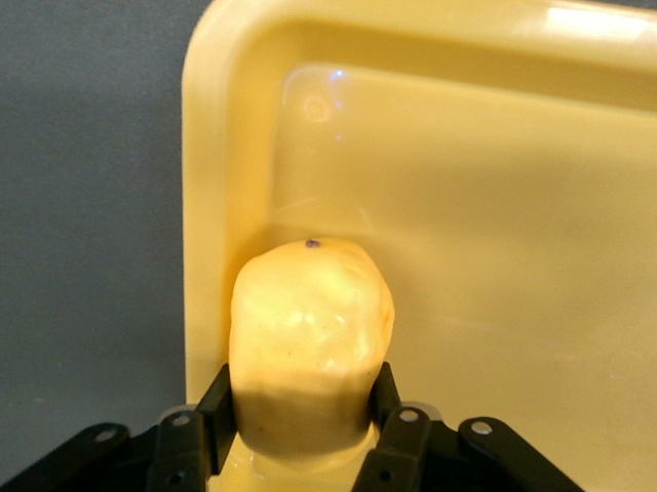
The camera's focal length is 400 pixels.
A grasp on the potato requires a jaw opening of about 5.2 cm.
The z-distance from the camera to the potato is 12.2 cm.
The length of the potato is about 7.9 cm.
